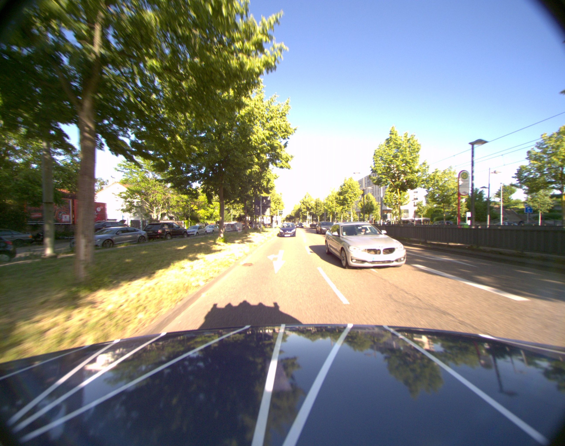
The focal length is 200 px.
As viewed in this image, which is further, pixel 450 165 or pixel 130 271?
pixel 450 165

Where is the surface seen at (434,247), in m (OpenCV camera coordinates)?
(7.58, 1.13, 9.95)

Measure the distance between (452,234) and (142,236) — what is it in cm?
1983

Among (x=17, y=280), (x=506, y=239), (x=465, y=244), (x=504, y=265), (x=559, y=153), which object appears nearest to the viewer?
(x=17, y=280)

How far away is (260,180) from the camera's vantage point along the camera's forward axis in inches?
610

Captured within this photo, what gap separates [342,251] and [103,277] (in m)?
6.45

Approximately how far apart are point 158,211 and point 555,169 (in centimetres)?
5475

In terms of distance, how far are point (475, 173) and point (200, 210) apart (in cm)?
5345

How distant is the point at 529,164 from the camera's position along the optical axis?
14.2 metres

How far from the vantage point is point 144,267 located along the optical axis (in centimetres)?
675

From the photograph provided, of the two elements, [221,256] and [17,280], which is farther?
[221,256]

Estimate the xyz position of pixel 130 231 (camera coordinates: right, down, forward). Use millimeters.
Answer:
(-11179, 473, 14482)

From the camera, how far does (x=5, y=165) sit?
14534 millimetres

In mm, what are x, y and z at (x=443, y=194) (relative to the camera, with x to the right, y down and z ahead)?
(18690, -3636, 23246)

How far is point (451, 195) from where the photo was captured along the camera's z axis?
2265 centimetres

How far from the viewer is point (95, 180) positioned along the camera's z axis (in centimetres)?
1946

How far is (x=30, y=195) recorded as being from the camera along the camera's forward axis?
529 inches

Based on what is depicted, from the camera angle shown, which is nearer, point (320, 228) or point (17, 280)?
point (17, 280)

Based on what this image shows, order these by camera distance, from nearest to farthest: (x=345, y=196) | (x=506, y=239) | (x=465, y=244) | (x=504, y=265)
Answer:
(x=504, y=265) < (x=506, y=239) < (x=465, y=244) < (x=345, y=196)

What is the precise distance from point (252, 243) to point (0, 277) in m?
10.5

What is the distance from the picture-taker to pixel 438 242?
10040 mm

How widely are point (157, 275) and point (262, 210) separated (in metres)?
23.3

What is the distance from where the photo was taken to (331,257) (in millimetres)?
9190
